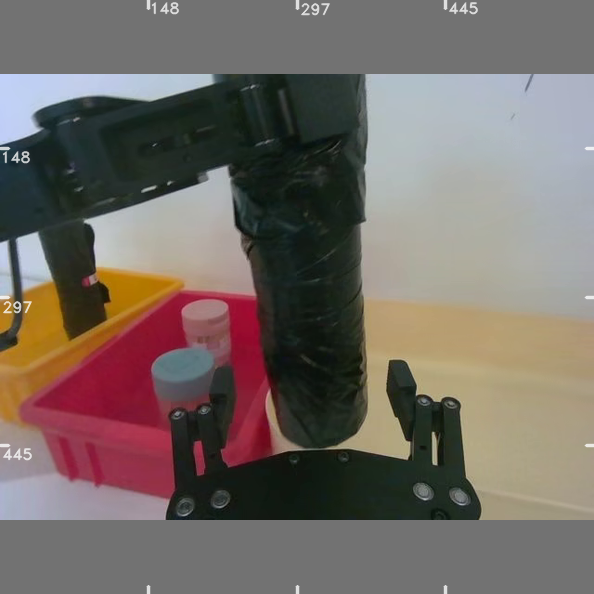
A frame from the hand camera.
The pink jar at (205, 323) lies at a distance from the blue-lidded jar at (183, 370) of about 90 millimeters.
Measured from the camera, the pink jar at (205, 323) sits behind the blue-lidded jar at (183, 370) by 84 millimeters.
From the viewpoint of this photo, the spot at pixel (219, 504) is 87 millimeters away.
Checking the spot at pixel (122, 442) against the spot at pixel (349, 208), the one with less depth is the spot at pixel (349, 208).
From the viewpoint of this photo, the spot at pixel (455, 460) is 111 millimeters away.
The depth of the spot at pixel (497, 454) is 327 millimeters.
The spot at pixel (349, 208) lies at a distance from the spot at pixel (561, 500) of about 322 millimeters.
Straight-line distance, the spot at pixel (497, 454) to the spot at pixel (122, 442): 313 millimeters.
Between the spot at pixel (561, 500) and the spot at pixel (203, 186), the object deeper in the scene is the spot at pixel (203, 186).
